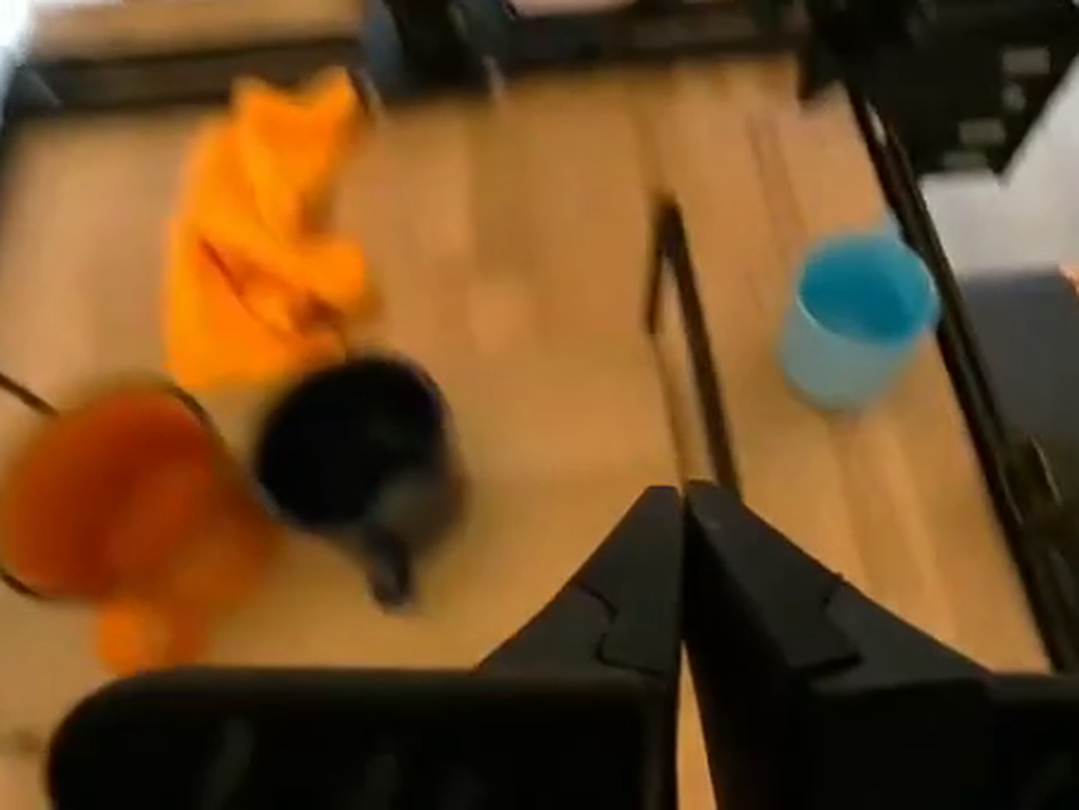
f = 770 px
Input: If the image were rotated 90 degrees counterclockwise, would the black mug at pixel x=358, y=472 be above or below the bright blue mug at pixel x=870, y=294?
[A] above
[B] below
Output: [B] below
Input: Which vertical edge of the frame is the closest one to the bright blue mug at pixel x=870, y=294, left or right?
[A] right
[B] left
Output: [A] right
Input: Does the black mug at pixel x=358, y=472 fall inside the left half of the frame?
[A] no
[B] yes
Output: [B] yes
